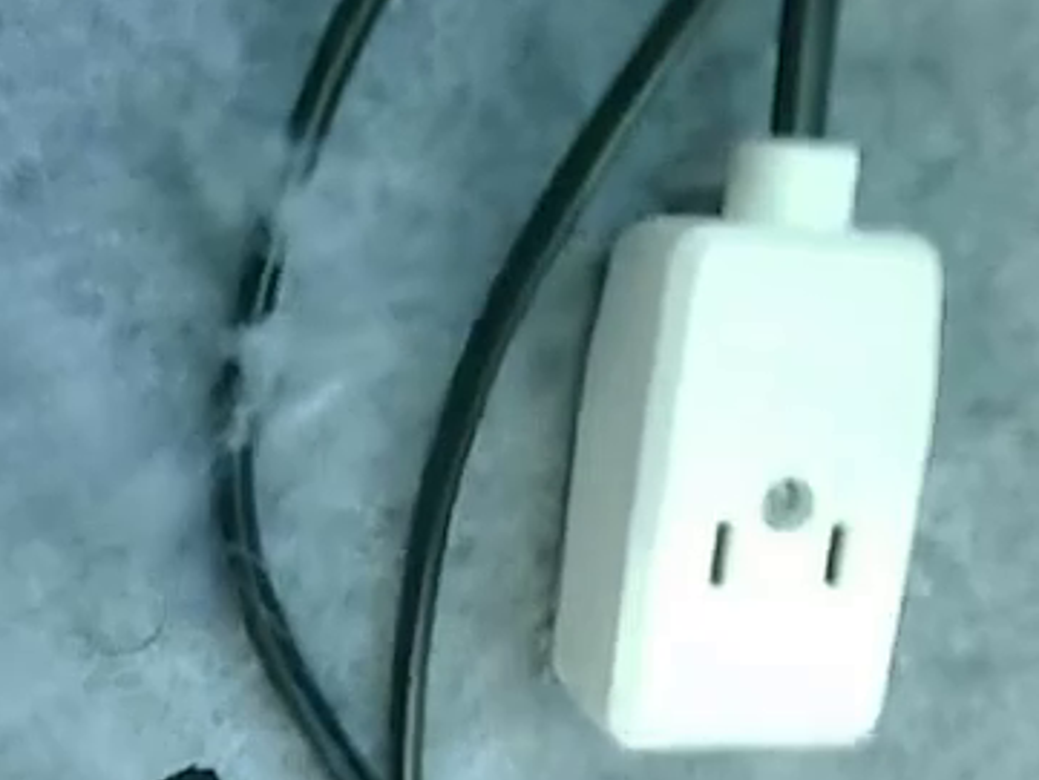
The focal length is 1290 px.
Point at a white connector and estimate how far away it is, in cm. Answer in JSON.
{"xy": [767, 349], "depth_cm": 11.3}
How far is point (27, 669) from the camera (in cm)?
13.1
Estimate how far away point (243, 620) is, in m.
0.132
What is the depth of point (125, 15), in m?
0.117
